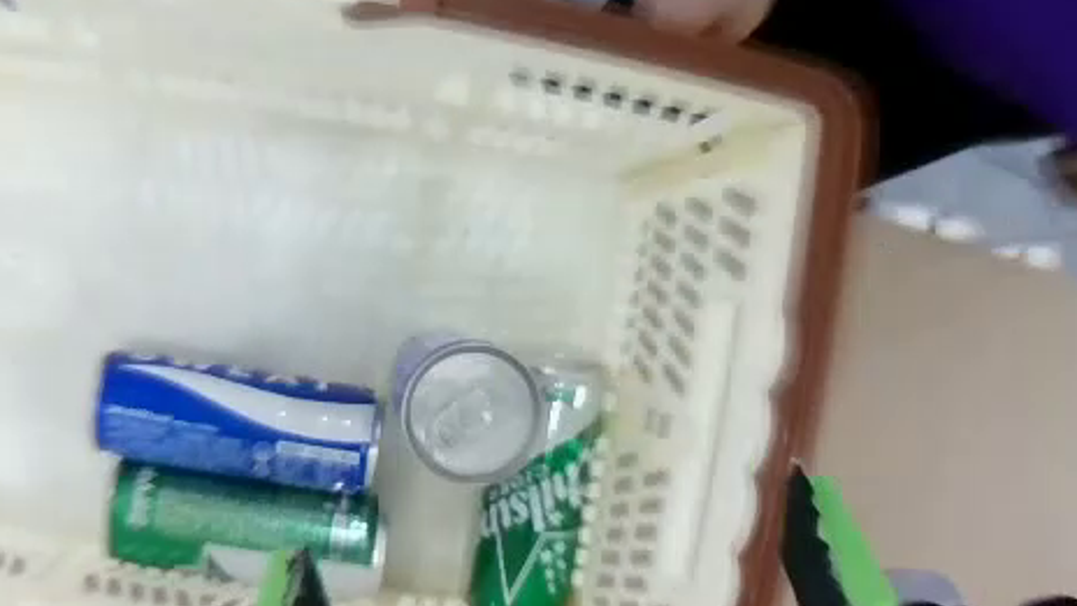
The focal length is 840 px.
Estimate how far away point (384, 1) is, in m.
0.217
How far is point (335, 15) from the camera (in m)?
0.235
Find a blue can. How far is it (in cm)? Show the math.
Location: (233, 412)
Opposite edges: (229, 477), (245, 371)
Apparent size = √((245 - 229)² + (477 - 371)²) = 107 px
Real size ≈ 4.9 cm
Depth = focal length · real size / apparent size = 840 · 4.9 / 107 = 38.5 cm
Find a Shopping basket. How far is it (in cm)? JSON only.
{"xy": [822, 316], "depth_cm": 24.0}
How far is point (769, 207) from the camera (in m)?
0.266
